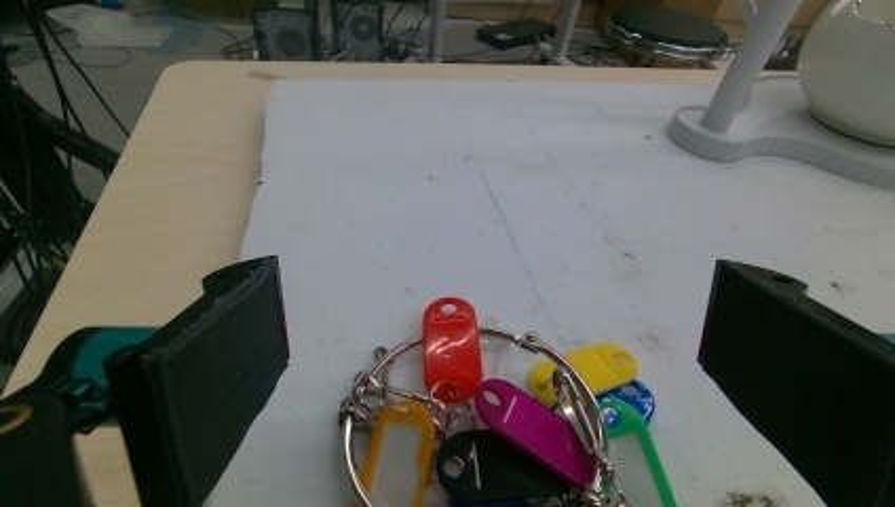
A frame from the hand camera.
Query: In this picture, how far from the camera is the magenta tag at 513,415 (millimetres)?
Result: 152 mm
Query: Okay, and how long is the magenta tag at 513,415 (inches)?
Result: 1.7 in
